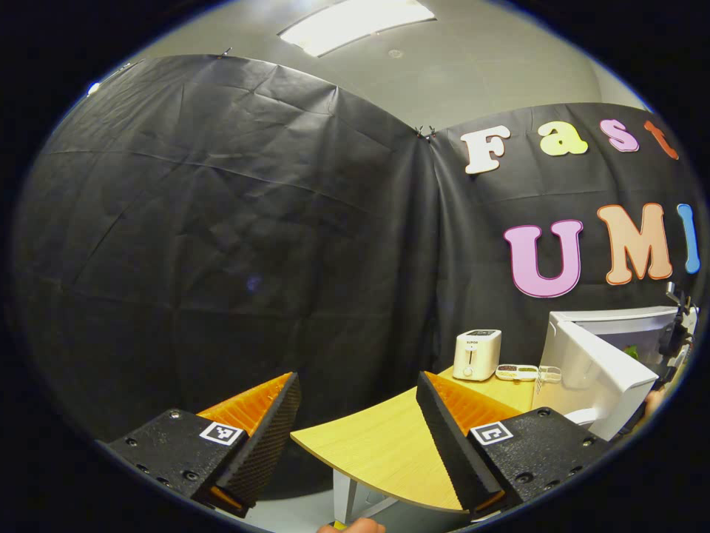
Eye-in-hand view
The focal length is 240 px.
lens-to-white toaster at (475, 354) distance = 0.577 m
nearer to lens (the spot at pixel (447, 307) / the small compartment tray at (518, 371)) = the small compartment tray at (518, 371)
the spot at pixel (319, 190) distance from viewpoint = 0.650 m
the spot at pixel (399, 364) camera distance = 0.762 m
